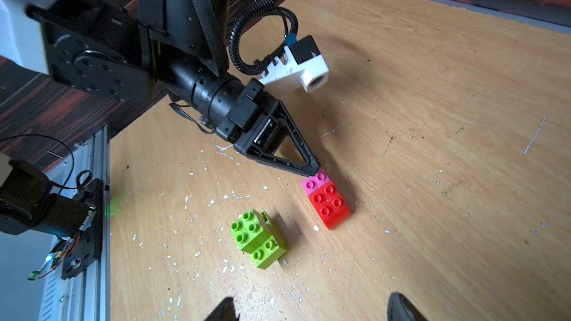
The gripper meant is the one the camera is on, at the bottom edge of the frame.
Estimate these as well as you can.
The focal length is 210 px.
left or right from the jaws to the red studded plastic brick at (332, 209) ... right
L/R of the lime green lego brick at (269, 252) w.r.t. gripper ... left
the pink studded plastic brick at (315, 181) L-R distance from jaws ... right by 0.9 centimeters
